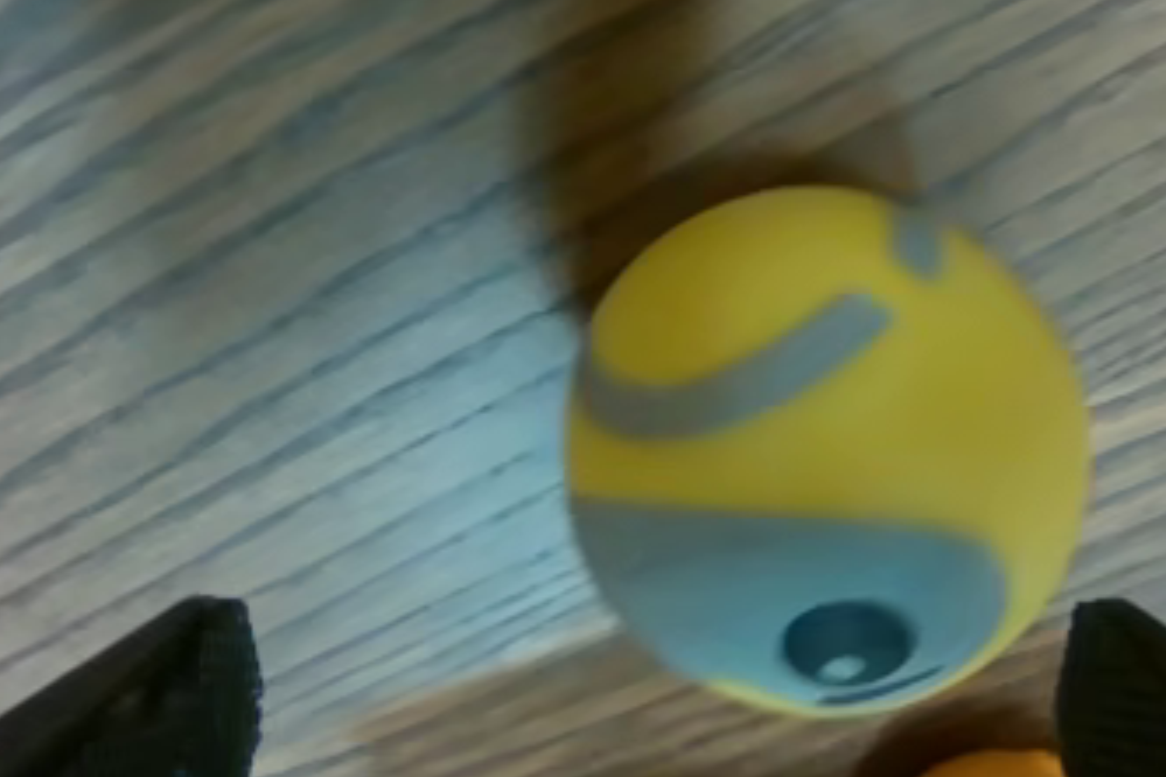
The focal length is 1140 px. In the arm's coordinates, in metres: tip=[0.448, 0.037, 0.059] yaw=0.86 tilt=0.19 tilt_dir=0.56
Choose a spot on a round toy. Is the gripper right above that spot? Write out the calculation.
Round toy: at (831, 432)
Where the gripper would land: (597, 490)
Gap right in the picture ~ 0.020 m
Gap up in the picture ~ 0.012 m
Picture right, in the arm's axes = (cos(yaw), sin(yaw)) = (cos(0.86), sin(0.86)) = (0.652, 0.758)
Picture up, in the arm's axes = (-sin(yaw), cos(yaw)) = (-0.758, 0.652)
Move = gap right * picture right + gap up * picture up = 0.020 * (0.652, 0.758) + 0.012 * (-0.758, 0.652) = (0.004, 0.023) m
New position = tip + move = (0.448, 0.037) + (0.004, 0.023) = (0.452, 0.060) m
Length of the move = sqrt(0.004**2 + 0.023**2) = 0.023 m
Lined up (within 0.02 m)? 0.023 >= 0.02, so no
